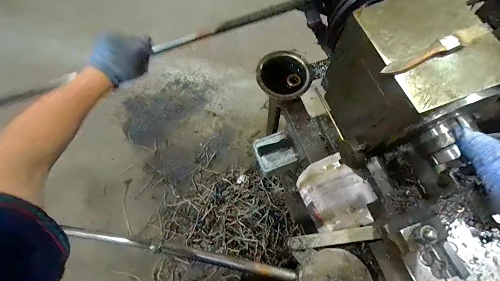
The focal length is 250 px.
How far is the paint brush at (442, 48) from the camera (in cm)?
32.5
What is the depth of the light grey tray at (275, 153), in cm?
65.5
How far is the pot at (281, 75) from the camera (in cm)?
64.2
